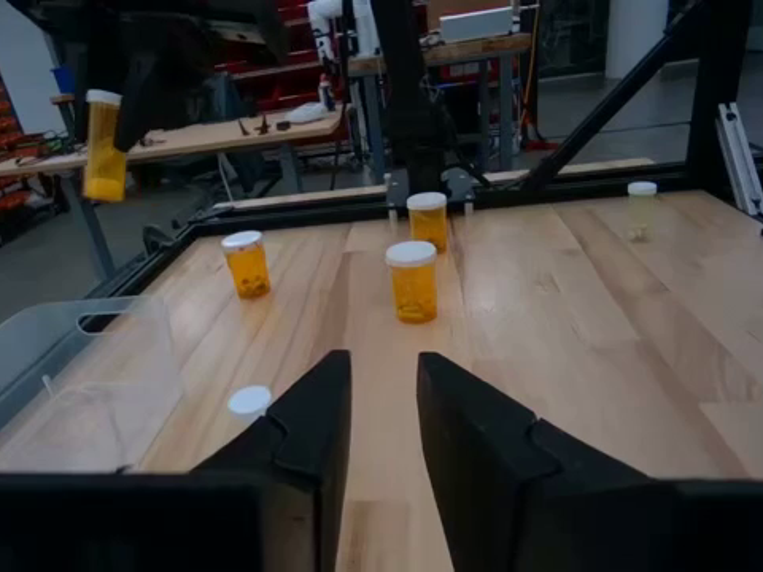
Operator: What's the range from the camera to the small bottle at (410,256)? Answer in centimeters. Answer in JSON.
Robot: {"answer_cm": 45.5}
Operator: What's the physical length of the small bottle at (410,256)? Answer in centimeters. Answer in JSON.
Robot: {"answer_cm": 7.5}
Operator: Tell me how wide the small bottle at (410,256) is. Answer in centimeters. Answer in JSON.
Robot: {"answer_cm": 3.7}
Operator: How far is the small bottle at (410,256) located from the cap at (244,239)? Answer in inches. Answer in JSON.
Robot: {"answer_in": 8.0}
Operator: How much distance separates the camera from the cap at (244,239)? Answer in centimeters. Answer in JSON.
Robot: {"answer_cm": 56.5}
